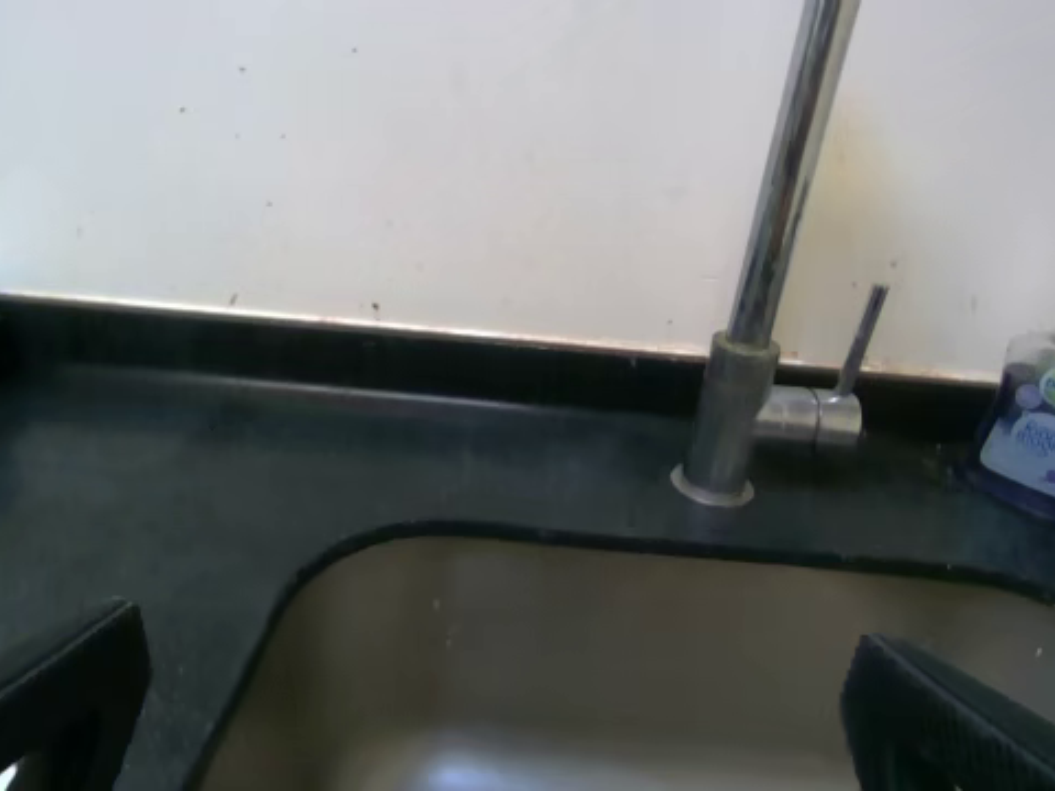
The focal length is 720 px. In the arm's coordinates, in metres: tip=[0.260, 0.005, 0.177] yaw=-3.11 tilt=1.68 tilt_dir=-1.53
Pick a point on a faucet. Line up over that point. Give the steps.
Faucet: pixel (776, 242)
Going straight down, the gripper lands: below the image
Error right in the image ≈ 0.115 m
Error up in the image ≈ 0.274 m
Image right, in the arm's axes = (cos(yaw), sin(yaw)) = (cos(-3.11), sin(-3.11)) = (-1.000, -0.032)
Image up, in the arm's axes = (-sin(yaw), cos(yaw)) = (0.032, -1.000)
Move = error right * image right + error up * image up = 0.115 * (-1.000, -0.032) + 0.274 * (0.032, -1.000) = (-0.106, -0.278) m
Target = tip + move = (0.260, 0.005) + (-0.106, -0.278) = (0.154, -0.273) m
Distance to move = sqrt((-0.106)^2 + (-0.278)^2) = 0.298 m
Lined up to begin with (within 0.02 m)? 0.298 >= 0.02, so no
